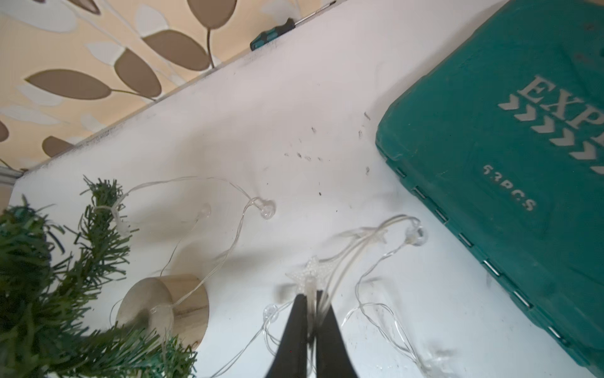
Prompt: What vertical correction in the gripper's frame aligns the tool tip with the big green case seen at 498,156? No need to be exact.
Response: Up by 3 cm.

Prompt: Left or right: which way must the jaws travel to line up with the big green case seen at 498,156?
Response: Right.

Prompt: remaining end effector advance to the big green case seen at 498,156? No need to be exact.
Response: 10 cm.

